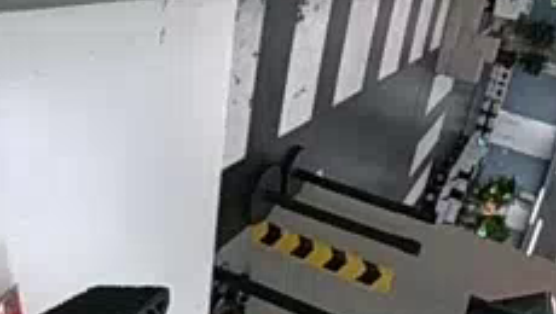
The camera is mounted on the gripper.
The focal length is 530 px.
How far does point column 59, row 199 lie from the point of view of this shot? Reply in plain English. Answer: From where the picture was taken, point column 59, row 199 is about 535 millimetres away.
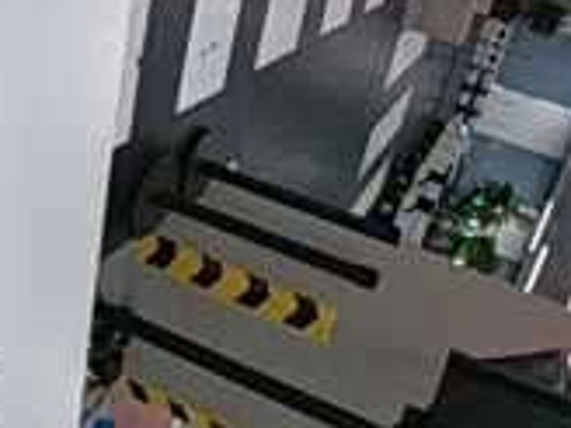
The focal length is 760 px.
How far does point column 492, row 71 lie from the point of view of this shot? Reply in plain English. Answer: From where the picture was taken, point column 492, row 71 is about 14898 millimetres away.
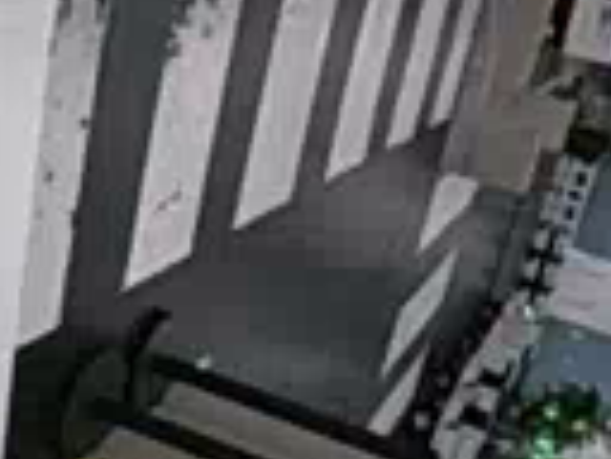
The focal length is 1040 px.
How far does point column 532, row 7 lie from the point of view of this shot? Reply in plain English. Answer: From where the picture was taken, point column 532, row 7 is about 7307 millimetres away.
